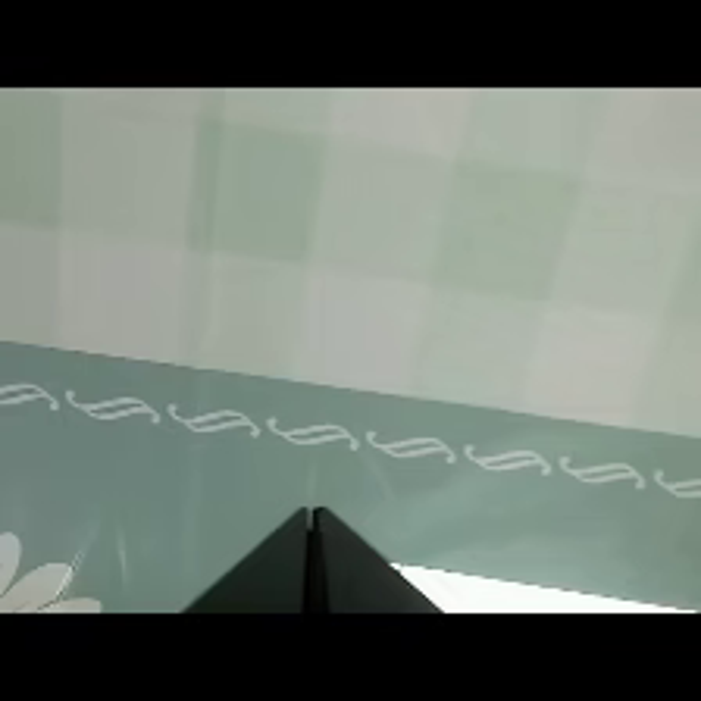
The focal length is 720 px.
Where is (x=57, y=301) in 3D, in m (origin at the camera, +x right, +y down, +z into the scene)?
(-0.087, -0.031, 0.253)

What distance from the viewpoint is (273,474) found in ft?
0.928

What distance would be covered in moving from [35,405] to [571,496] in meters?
0.212

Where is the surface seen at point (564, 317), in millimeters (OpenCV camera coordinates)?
(93, -26, 257)

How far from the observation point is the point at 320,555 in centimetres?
16.9

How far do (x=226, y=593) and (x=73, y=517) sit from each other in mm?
171

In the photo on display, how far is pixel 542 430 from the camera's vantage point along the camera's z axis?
276 mm

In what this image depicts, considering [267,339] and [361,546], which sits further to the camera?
[267,339]

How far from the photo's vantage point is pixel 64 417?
0.273 metres

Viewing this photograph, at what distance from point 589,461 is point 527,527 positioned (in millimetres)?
37

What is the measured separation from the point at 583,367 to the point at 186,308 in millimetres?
146

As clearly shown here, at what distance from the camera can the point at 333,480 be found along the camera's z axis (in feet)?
0.931

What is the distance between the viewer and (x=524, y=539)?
0.966ft

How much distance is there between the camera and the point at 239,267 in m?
0.249

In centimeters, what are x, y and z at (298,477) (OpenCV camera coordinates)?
(-0.2, 3.5, 28.3)

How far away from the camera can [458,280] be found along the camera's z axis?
0.825 feet

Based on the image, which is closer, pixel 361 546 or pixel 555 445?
pixel 361 546

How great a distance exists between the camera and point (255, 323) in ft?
0.842

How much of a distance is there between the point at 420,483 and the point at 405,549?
31 mm

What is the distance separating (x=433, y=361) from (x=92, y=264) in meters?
0.126

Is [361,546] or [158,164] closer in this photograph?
[361,546]
